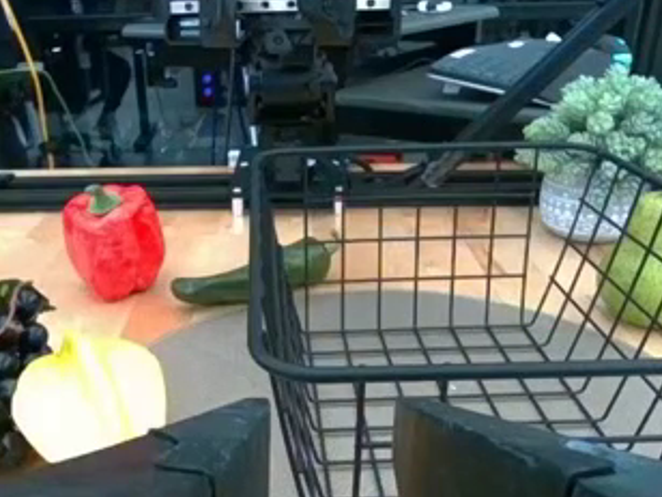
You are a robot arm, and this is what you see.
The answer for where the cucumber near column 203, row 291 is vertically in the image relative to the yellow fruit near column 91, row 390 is up.
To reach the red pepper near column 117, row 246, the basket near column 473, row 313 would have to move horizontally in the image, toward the left.
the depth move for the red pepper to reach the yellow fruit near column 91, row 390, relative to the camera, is closer
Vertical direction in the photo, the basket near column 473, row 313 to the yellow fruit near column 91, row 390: down.
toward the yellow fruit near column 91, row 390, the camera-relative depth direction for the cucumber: closer
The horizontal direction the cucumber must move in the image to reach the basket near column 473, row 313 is right.
